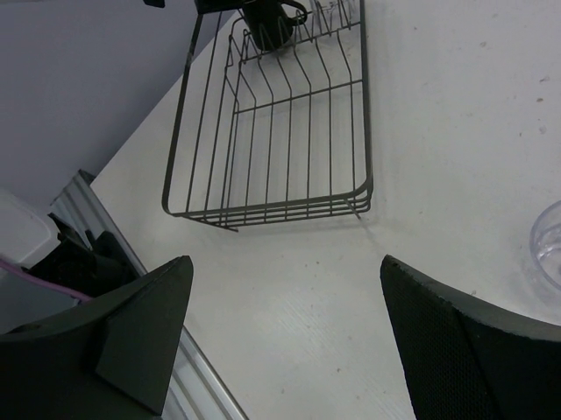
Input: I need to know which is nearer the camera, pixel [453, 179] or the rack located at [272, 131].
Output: Pixel [453, 179]
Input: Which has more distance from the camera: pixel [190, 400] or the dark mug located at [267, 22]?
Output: The dark mug located at [267, 22]
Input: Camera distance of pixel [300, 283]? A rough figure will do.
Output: 0.42 metres
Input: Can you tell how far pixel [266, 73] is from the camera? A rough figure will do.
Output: 0.58 metres
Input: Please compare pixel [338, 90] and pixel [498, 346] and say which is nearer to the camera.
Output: Pixel [498, 346]
